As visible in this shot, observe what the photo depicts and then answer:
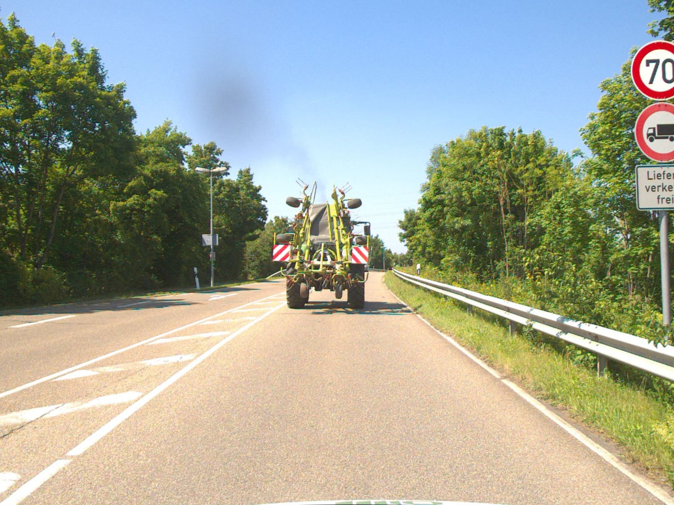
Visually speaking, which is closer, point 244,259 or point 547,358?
point 547,358

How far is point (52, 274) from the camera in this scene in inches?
1172

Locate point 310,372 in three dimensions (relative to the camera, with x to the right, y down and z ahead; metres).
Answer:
(-0.35, 1.48, 8.79)

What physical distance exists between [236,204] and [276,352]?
2025 inches

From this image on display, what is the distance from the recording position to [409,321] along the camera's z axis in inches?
624

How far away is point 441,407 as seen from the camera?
22.3 ft

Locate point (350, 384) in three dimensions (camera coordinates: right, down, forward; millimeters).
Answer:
(165, 1489, 8081)

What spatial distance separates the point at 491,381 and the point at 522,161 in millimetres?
28953

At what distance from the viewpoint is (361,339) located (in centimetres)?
1232

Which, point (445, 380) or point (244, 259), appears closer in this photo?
point (445, 380)

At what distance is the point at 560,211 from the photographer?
23721mm

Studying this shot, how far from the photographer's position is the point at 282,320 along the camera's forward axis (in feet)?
53.9

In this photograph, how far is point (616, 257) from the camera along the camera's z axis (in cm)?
2414

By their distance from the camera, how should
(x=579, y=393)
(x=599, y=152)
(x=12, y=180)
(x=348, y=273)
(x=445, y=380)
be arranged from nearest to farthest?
1. (x=579, y=393)
2. (x=445, y=380)
3. (x=348, y=273)
4. (x=599, y=152)
5. (x=12, y=180)

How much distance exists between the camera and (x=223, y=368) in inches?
366

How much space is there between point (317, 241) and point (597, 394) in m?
11.3

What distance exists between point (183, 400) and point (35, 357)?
415 centimetres

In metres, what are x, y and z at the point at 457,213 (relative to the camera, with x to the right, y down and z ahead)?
(8.11, -2.48, 45.55)

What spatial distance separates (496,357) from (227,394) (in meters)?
4.10

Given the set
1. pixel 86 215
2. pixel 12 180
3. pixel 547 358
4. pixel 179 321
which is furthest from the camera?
pixel 86 215

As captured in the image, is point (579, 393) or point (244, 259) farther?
point (244, 259)

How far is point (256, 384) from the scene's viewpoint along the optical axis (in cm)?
808

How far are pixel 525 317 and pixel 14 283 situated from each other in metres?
22.7
